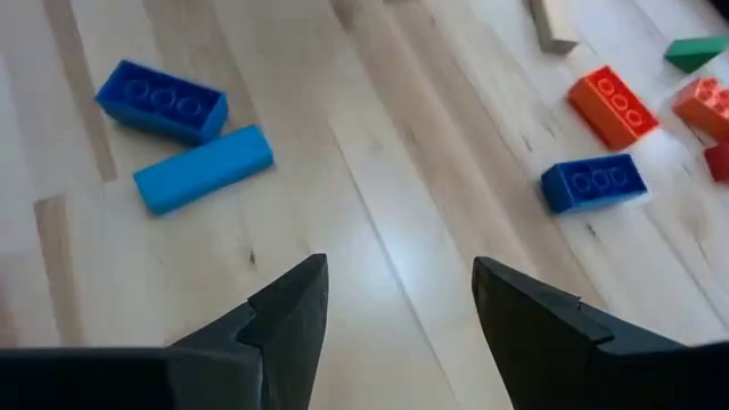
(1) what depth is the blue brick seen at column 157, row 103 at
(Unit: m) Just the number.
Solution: 0.218
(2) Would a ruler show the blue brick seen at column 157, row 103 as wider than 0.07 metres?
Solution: Nope
